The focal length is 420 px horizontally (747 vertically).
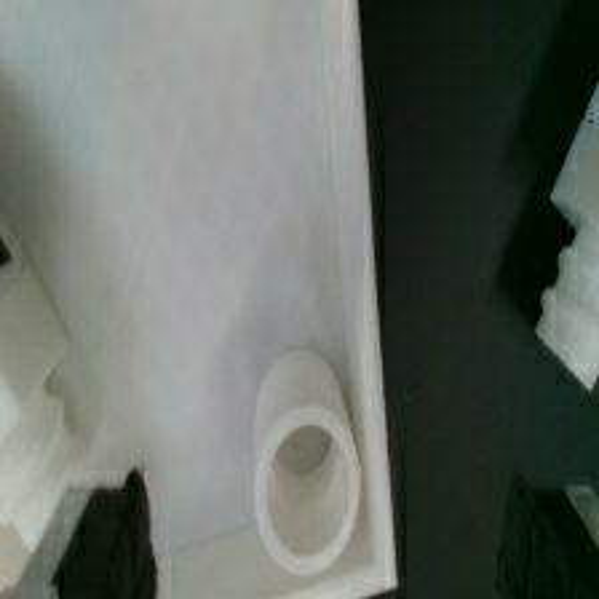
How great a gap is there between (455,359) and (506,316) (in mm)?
21

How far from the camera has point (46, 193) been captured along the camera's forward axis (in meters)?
0.136

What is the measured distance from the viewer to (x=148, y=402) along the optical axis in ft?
0.493

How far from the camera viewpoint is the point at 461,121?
14.6 centimetres

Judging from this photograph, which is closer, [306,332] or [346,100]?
[346,100]

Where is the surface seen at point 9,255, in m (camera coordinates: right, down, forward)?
(-0.091, -0.007, 0.131)

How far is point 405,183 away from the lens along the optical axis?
0.484 ft

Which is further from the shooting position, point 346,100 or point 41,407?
point 41,407

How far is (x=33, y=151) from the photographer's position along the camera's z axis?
0.134m

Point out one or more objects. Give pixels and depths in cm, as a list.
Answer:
- round corner socket [308,461]: 15.7 cm

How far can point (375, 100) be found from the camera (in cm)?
14.2

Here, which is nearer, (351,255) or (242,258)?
(351,255)

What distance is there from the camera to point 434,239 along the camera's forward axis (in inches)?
5.98

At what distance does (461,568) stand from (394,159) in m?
0.101

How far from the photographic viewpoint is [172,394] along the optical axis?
15.1 centimetres

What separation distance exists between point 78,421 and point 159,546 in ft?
0.128

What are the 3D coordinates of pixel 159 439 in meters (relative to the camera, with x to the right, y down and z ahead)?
(-0.052, 0.030, 0.153)

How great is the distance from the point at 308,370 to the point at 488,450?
78mm
